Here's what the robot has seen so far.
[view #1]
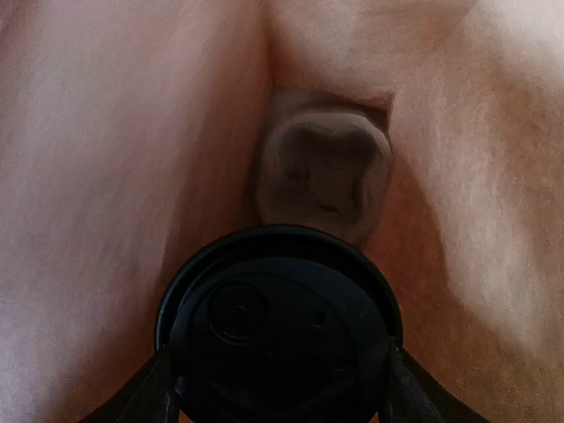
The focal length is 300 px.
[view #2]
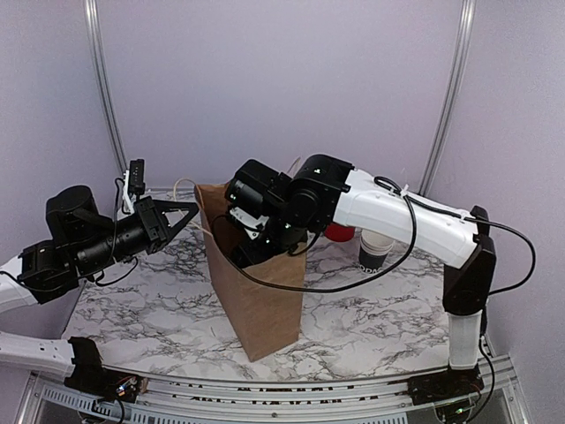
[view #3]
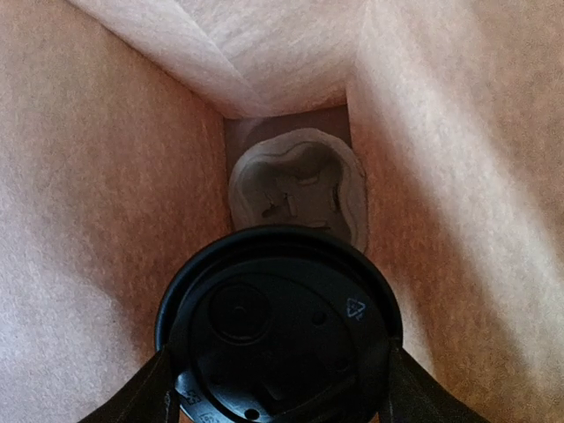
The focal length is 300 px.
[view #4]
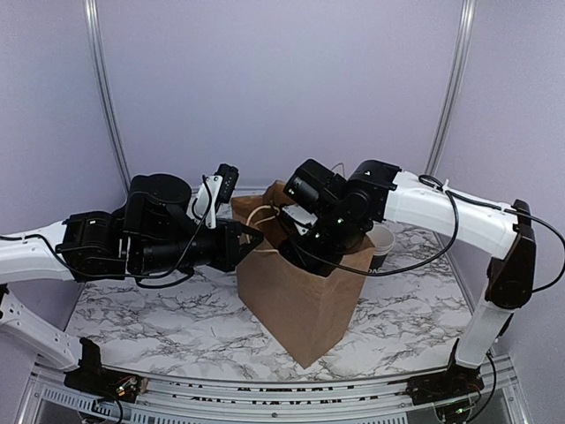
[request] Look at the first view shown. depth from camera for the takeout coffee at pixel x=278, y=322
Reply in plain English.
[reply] The camera sees the takeout coffee at pixel x=278, y=322 at a depth of 8.2 cm.
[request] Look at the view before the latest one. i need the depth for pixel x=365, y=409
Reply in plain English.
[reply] Pixel x=365, y=409 lies at roughly 7.6 cm from the camera.
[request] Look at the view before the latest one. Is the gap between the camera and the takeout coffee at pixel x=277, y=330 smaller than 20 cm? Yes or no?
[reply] Yes.
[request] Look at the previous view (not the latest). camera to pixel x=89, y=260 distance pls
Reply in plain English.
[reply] The camera depth at pixel x=89, y=260 is 9.0 cm.
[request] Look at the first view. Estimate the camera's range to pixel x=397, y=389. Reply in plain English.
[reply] Pixel x=397, y=389 lies at roughly 6.7 cm from the camera.
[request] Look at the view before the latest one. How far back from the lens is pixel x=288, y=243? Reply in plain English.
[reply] From the lens, pixel x=288, y=243 is about 9.0 cm away.
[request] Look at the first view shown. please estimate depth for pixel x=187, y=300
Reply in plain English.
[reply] Pixel x=187, y=300 is at a depth of 8.4 cm.
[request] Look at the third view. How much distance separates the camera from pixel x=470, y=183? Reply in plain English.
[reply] Pixel x=470, y=183 lies at roughly 7.5 cm from the camera.
